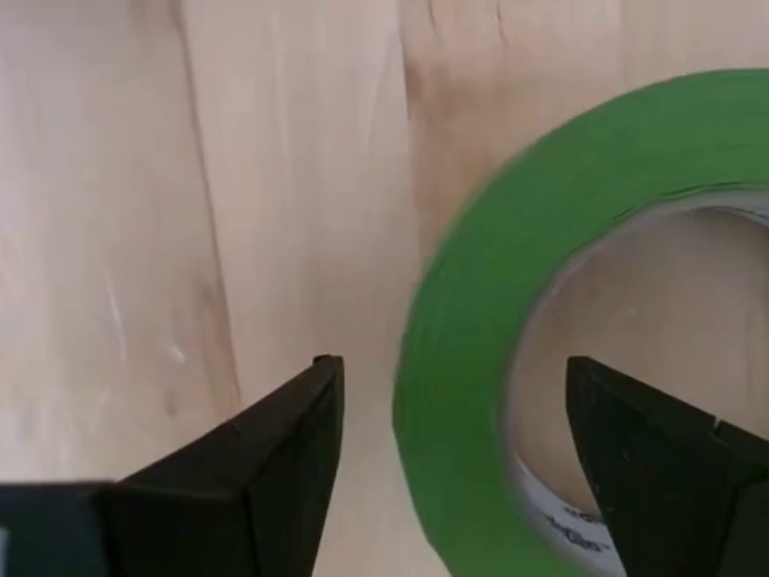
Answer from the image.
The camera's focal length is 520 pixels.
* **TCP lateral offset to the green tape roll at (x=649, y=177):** Right by 0.031m
